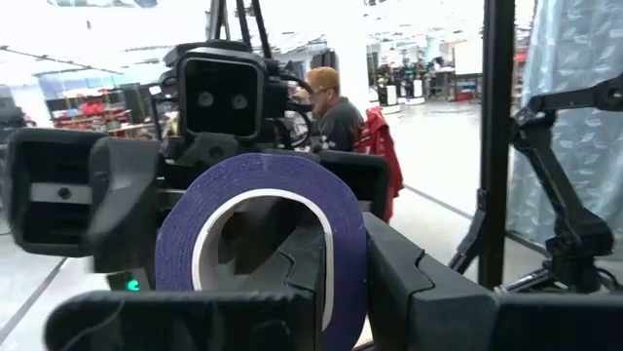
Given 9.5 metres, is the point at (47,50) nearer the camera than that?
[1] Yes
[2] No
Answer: [1]
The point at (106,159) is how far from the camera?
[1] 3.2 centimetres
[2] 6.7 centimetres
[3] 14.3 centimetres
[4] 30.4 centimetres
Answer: [3]
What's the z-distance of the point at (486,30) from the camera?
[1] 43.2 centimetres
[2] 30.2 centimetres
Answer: [1]
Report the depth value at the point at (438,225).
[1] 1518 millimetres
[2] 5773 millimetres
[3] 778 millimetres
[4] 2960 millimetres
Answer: [4]
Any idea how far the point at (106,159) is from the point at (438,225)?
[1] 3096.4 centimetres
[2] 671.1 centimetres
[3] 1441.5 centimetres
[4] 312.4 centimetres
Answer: [4]
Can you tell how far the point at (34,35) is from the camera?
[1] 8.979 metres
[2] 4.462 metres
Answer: [2]
